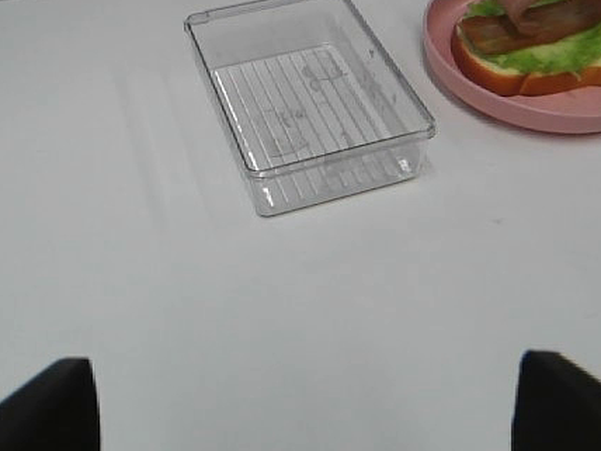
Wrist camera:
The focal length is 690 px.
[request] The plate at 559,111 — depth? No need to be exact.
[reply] 54 centimetres.
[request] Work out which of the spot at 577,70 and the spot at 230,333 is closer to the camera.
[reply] The spot at 230,333.
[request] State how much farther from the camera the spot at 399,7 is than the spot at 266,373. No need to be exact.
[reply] 24 centimetres.
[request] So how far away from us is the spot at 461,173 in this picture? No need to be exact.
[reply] 50 centimetres.
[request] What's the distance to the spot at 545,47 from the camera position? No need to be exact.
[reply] 55 centimetres.
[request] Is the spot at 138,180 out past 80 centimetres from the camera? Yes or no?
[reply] No.
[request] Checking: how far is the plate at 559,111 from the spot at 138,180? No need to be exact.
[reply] 32 centimetres.
